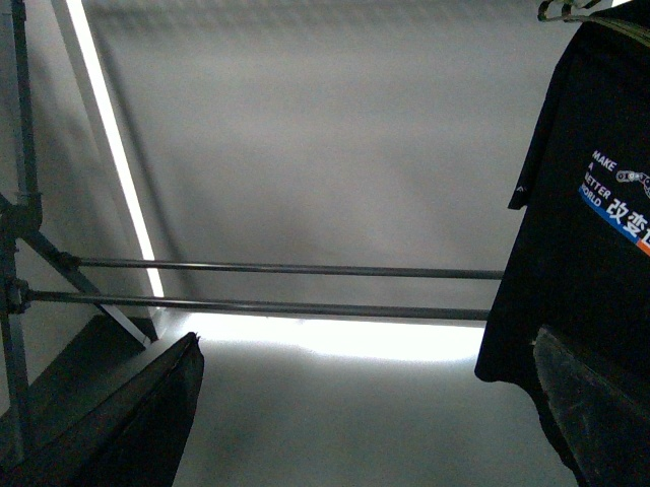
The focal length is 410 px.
* **the surface at (81, 70) distance to camera (cm):** 119.6
* **the surface at (621, 384)-to-surface at (577, 70) depth gap (cm):** 55.8
* **distance from camera to the surface at (165, 392) (cm):** 8.1
